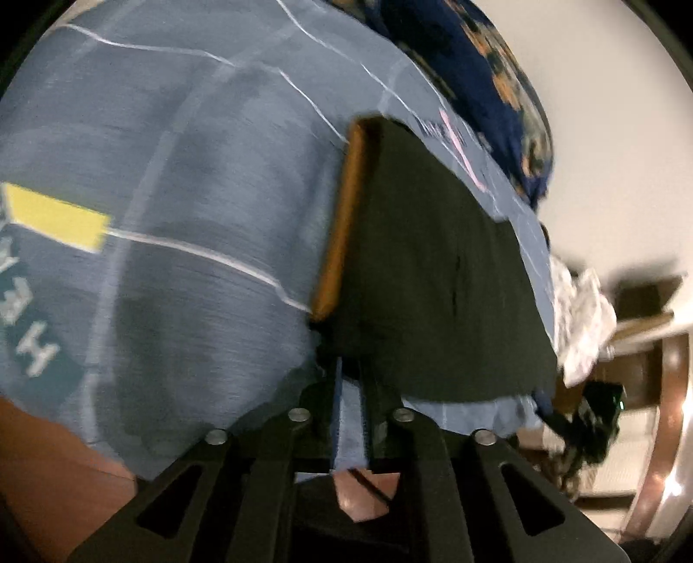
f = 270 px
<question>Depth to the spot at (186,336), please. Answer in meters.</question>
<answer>0.082 meters.</answer>
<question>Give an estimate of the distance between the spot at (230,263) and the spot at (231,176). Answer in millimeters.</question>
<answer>37 millimeters.</answer>
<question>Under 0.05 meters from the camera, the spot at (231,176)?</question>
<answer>No.</answer>
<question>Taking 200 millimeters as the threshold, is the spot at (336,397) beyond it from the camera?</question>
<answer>No.</answer>
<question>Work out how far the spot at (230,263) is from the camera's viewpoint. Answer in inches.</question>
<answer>3.6 inches.</answer>
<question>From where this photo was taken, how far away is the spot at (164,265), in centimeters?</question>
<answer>8.1 centimeters.</answer>
